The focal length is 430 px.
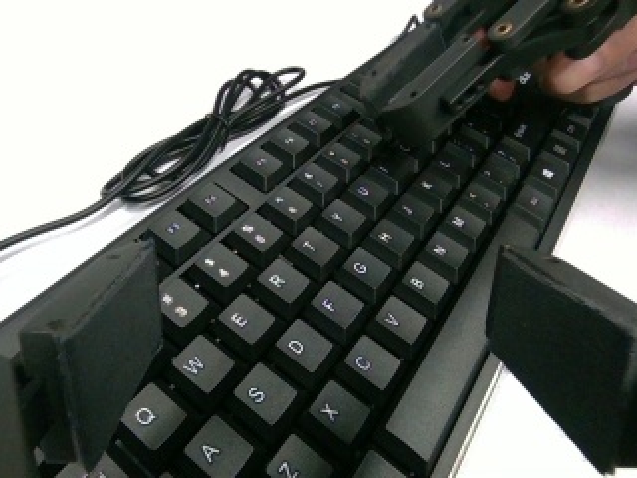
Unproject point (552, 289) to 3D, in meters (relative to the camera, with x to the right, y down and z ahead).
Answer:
(0.040, 0.009, 0.078)

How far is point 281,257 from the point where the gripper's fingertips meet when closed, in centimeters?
4.4

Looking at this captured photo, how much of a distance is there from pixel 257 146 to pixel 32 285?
0.340 feet

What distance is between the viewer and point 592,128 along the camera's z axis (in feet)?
0.83

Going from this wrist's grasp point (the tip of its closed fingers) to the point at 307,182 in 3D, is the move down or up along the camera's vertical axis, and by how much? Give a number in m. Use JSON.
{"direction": "up", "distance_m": 0.030}

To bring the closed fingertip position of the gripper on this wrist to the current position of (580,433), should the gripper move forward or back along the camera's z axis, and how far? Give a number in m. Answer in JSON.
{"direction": "back", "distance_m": 0.041}

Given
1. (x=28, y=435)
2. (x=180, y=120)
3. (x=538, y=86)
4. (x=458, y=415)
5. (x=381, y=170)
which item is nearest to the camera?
(x=28, y=435)

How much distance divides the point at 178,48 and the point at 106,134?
3.62 inches

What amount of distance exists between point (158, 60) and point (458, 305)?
0.22m

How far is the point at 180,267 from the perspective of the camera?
0.469ft

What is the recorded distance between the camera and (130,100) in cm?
22.4

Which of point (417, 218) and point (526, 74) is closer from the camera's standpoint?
point (417, 218)

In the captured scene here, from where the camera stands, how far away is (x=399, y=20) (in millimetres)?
324

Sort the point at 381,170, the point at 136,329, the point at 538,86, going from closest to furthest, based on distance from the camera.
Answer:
the point at 136,329, the point at 381,170, the point at 538,86

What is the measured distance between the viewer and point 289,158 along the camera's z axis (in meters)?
0.18

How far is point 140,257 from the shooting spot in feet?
0.29

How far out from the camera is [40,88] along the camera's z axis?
22.0 cm

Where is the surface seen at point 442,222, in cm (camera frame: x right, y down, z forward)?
(5.0, -0.7, 17.8)

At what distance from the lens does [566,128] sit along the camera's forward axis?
23.9 centimetres

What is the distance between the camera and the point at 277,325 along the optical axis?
0.14m

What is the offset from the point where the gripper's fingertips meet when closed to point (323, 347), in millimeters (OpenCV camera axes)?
(0, 26, 19)

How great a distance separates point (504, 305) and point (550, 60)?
137 mm

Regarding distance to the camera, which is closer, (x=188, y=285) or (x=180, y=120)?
(x=188, y=285)

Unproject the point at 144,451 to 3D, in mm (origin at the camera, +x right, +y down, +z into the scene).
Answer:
(-44, 54, 106)

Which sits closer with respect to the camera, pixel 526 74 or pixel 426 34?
pixel 426 34

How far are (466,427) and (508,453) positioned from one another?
0.02m

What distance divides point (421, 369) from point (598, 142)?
0.612ft
